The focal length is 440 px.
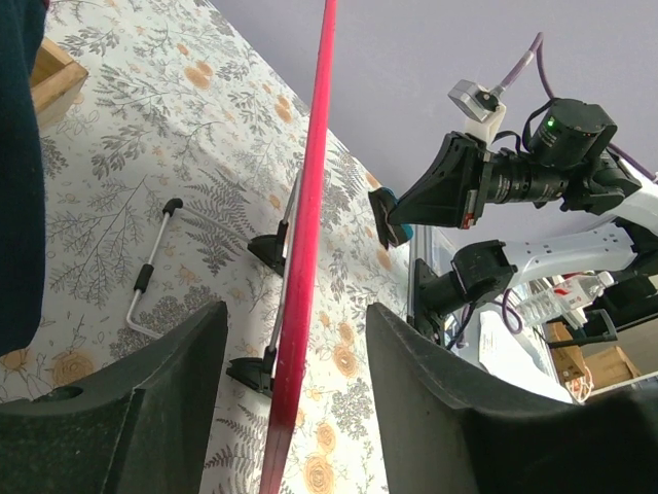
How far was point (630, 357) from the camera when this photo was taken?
3.638 metres

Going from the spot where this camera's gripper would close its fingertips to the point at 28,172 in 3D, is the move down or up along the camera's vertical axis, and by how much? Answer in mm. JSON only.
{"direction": "up", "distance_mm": 45}

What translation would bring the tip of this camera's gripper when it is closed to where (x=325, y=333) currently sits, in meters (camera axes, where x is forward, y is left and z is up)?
(0.379, -0.006, -0.083)

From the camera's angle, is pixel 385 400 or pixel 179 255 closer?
pixel 385 400

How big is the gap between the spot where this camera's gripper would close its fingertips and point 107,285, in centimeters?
25.9

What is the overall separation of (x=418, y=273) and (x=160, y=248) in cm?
50.2

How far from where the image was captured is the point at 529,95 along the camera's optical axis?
2.811 feet

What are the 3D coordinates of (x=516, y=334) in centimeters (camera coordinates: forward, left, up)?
(105.5, -43.6, -20.6)

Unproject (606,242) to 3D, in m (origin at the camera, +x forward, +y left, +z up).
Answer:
(0.694, -0.420, 0.007)

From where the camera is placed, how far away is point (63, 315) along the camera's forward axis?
1.006 feet

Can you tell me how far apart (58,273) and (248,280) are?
0.640ft

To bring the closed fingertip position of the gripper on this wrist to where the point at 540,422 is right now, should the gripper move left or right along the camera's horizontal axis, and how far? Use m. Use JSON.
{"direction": "right", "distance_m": 0.032}

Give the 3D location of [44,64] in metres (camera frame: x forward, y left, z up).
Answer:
(0.360, 0.242, 0.155)

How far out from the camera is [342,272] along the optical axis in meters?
0.632

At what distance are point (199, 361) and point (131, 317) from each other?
27.2 cm

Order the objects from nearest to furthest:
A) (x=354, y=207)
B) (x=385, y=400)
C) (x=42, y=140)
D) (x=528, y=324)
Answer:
(x=385, y=400) < (x=42, y=140) < (x=354, y=207) < (x=528, y=324)

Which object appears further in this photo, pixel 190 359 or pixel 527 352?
pixel 527 352

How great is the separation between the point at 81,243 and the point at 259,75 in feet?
1.723

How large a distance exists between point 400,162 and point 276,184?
0.430 m

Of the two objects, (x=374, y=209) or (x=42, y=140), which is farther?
(x=374, y=209)

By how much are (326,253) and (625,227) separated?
46.7 centimetres

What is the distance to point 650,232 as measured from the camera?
67.3 cm

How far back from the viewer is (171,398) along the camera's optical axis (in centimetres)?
8.4

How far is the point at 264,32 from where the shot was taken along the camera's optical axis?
2.795ft

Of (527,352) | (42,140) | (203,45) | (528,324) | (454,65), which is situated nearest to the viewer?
(42,140)

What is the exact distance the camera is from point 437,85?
2.870ft

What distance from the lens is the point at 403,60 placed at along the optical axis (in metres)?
0.855
